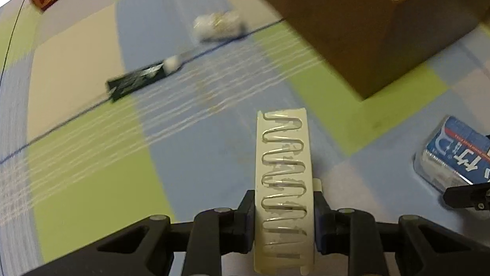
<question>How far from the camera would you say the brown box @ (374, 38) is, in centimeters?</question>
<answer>That's 20.6 cm.</answer>
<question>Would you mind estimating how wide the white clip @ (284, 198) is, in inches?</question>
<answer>Maybe 1.1 in.</answer>
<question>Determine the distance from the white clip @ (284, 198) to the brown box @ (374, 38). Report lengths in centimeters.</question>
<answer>Approximately 13.9 cm.</answer>
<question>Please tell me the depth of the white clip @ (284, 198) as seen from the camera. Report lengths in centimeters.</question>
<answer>Around 13.6 cm.</answer>
